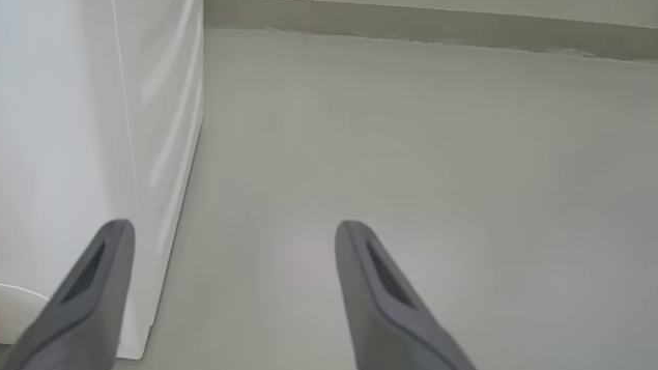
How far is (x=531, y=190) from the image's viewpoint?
0.742m

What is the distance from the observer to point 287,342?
0.518 m

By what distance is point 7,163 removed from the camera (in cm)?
27.2

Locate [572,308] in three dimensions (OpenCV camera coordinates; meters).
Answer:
(0.254, 0.130, 0.611)

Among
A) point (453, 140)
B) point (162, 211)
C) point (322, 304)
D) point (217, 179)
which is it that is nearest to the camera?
point (162, 211)

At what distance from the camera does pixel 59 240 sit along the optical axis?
323 millimetres

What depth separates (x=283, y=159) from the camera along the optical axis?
0.714 meters

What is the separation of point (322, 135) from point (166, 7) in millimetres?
412

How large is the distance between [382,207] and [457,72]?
0.385 meters

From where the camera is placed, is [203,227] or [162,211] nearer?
[162,211]

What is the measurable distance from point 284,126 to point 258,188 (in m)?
0.136

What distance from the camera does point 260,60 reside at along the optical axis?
889 millimetres

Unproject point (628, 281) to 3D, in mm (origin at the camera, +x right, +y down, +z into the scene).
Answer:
(331, 107, 654)

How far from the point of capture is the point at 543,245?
0.675 meters

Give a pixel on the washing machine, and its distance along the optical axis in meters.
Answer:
(52, 40), 0.220 meters

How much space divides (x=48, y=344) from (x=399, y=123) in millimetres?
770

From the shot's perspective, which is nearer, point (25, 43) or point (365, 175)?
point (25, 43)

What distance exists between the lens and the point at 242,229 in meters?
0.611
